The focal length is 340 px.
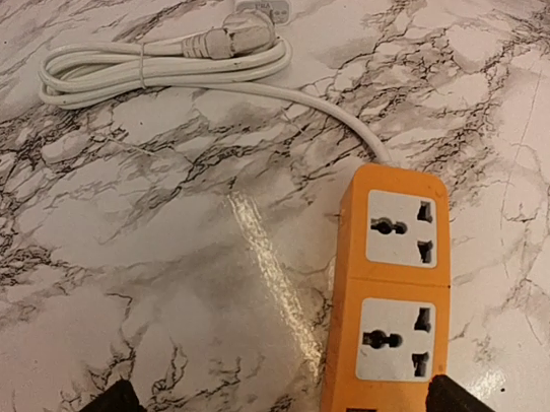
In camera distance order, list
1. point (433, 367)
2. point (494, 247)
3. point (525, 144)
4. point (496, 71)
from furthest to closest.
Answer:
point (496, 71) > point (525, 144) > point (494, 247) > point (433, 367)

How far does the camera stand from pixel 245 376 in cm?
15.0

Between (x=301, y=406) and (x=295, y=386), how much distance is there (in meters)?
0.011

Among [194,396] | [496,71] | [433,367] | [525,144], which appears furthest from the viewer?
[496,71]

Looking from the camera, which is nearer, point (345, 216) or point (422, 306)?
point (422, 306)

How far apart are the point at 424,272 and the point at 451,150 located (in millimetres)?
99

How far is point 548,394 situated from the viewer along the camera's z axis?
13.6cm

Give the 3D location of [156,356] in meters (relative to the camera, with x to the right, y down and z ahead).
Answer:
(-0.059, 0.074, 0.153)

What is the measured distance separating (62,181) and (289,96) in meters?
0.155

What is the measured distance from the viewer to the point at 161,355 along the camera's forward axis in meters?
0.153

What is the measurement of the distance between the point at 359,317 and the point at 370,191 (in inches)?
2.23

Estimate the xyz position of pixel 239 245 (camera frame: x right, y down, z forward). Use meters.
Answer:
(-0.018, 0.020, 0.175)

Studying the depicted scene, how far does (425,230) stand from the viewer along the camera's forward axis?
0.478ft

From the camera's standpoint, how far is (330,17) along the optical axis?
0.245 meters

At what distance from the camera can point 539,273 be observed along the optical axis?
165 mm

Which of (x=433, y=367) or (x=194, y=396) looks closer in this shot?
(x=433, y=367)

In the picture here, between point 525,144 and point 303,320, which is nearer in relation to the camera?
point 303,320

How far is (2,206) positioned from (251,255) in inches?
7.03

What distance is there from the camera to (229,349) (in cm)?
15.5

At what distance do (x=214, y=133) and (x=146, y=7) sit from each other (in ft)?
0.540

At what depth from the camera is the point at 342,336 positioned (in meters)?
0.129

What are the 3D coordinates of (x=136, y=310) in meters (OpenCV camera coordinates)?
(-0.072, 0.053, 0.162)

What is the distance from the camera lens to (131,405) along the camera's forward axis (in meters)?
0.086
